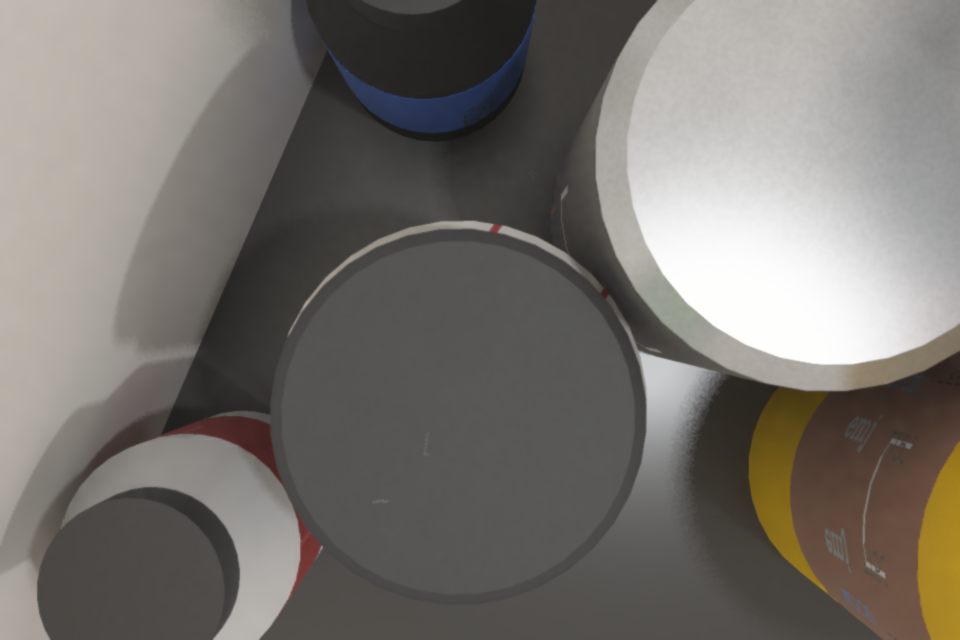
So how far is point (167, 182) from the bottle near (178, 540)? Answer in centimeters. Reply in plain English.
I'd say 6.0 centimeters.
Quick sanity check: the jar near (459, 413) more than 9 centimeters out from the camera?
yes
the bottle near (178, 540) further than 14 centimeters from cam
yes
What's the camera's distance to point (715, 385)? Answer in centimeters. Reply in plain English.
Point (715, 385) sits about 29.8 centimeters away.
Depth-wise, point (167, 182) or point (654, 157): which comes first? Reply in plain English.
The closer one is point (654, 157).
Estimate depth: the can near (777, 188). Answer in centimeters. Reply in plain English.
17.5 centimeters, roughly.
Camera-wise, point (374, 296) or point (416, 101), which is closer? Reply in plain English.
Closer: point (374, 296)
